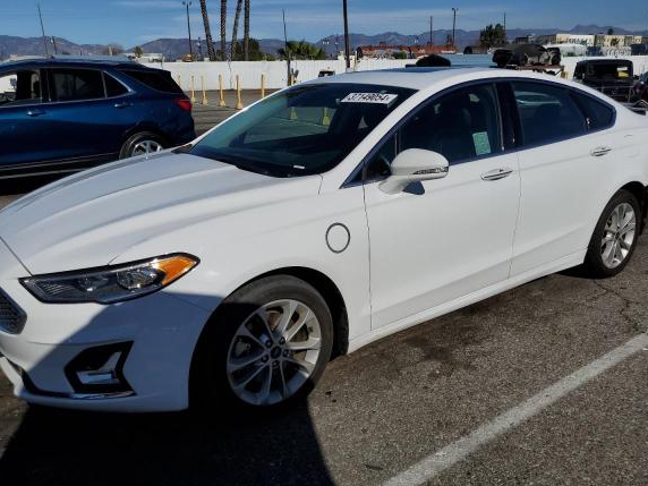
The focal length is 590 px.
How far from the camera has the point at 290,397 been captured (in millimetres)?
2881

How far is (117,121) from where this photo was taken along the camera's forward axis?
784cm

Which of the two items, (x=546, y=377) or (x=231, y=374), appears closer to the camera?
(x=231, y=374)

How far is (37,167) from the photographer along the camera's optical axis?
292 inches

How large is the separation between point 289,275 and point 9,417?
1.55 m

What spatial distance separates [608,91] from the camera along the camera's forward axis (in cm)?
2138

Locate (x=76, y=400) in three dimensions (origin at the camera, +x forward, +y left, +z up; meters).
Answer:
(2.39, 1.00, -0.64)

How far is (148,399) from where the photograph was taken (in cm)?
244

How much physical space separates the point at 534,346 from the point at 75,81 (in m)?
6.66

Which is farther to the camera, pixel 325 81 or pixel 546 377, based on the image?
pixel 325 81

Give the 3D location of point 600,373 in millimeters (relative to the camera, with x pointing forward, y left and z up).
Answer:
(3242, -1517, -714)

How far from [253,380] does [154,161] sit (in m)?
1.65

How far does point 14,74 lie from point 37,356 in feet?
20.7

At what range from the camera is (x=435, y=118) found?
11.1 feet

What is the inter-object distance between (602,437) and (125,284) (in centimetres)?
219

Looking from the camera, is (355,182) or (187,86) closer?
(355,182)

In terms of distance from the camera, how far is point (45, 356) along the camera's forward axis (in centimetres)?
234

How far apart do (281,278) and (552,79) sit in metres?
2.62

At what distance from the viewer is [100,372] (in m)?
2.38

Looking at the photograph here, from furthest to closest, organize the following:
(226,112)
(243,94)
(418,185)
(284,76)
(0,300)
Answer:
(284,76), (243,94), (226,112), (418,185), (0,300)

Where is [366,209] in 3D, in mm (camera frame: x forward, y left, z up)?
(2927, -209, 167)

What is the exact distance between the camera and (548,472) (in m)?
2.44

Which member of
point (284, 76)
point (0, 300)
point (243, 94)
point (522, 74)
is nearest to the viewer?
point (0, 300)
